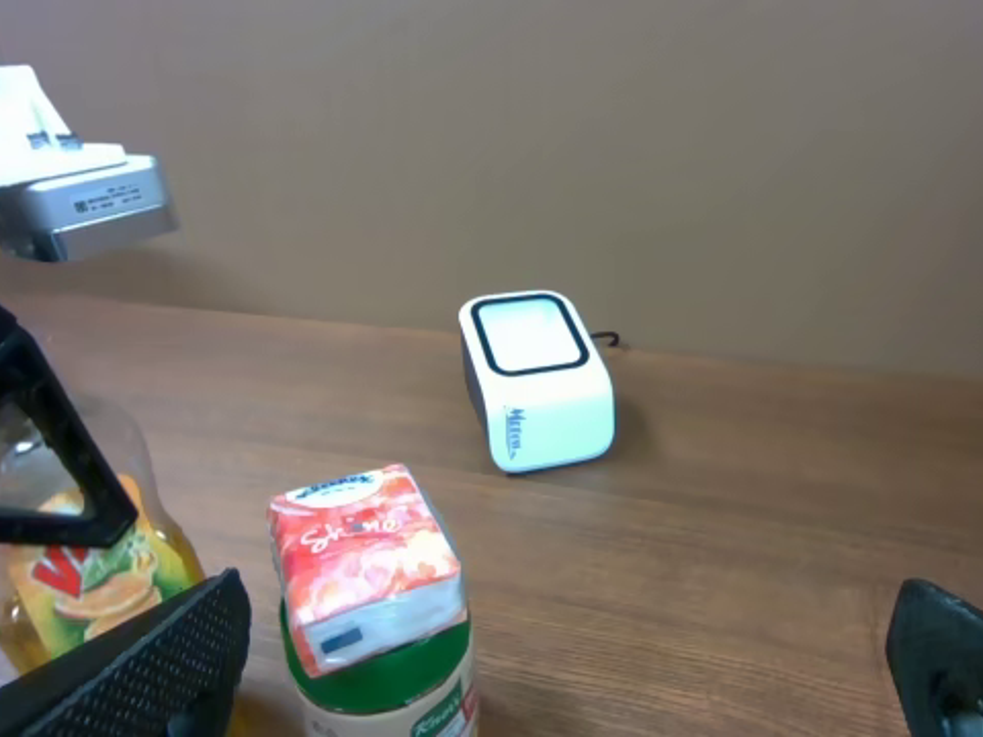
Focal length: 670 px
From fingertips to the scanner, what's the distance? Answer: roughly 35 cm
